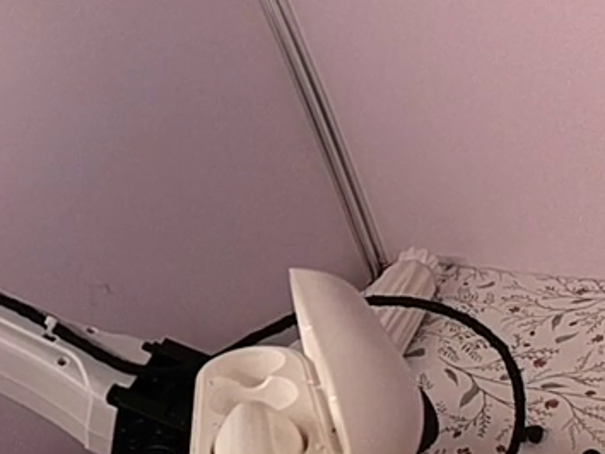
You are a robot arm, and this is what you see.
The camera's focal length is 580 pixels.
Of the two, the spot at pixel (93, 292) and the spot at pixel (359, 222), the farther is the spot at pixel (359, 222).
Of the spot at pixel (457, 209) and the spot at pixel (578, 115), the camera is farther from the spot at pixel (457, 209).
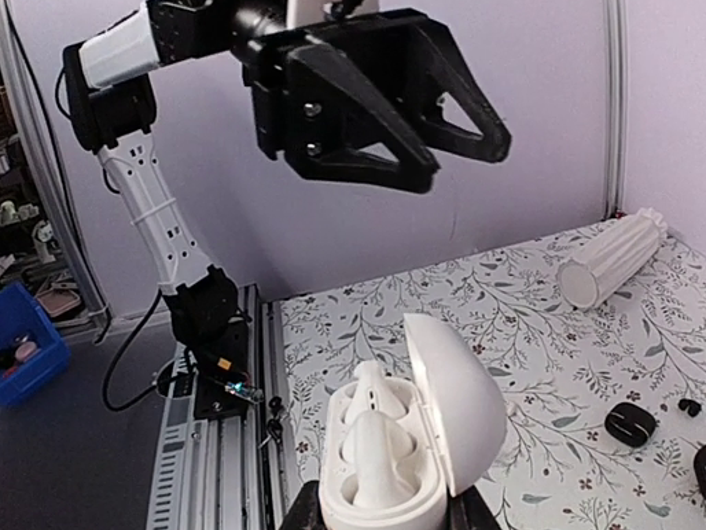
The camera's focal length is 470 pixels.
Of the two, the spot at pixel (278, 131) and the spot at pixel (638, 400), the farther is the spot at pixel (638, 400).
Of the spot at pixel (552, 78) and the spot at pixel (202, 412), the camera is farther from the spot at pixel (552, 78).
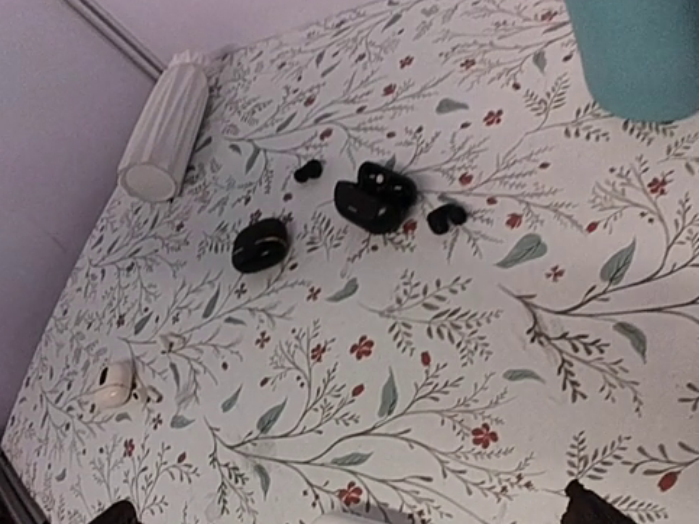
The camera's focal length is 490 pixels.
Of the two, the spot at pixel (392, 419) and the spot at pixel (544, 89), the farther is the spot at pixel (544, 89).
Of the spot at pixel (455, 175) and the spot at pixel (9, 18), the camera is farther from the spot at pixel (9, 18).
